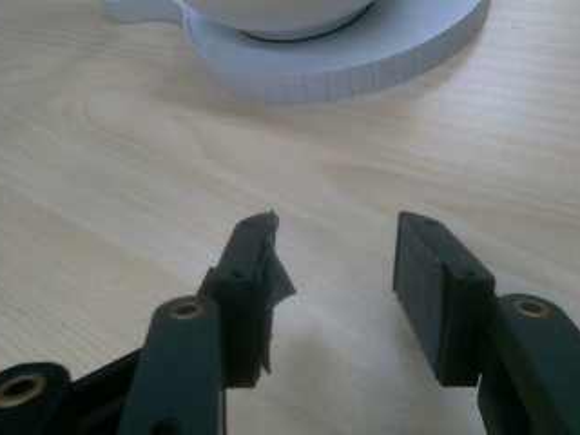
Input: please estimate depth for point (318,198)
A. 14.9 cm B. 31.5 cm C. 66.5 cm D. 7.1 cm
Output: A
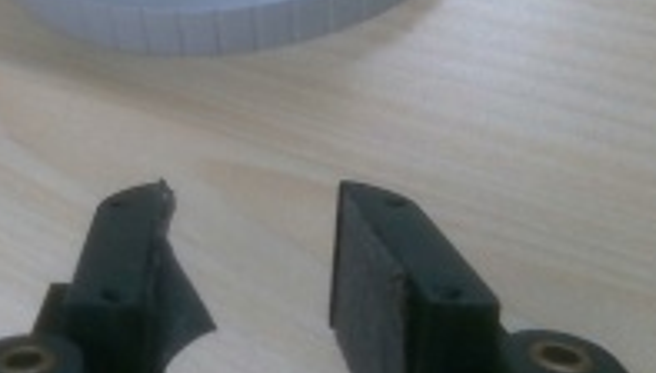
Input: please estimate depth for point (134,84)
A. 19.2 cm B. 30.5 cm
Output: A
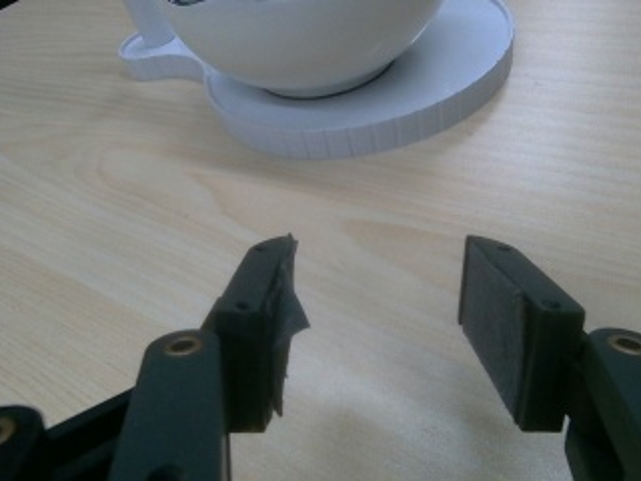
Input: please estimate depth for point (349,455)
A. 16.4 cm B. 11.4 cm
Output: B
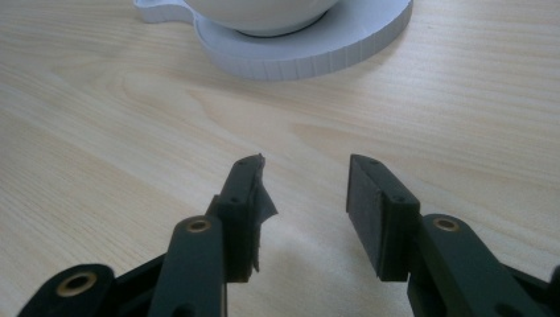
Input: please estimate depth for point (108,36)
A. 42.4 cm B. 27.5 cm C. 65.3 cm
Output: B
